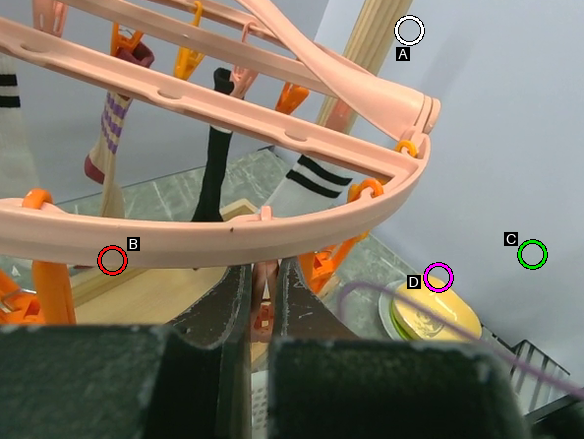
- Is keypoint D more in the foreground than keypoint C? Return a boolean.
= false
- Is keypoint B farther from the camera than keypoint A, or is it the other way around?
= keypoint A
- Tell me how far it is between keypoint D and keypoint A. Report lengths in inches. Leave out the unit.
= 19.8
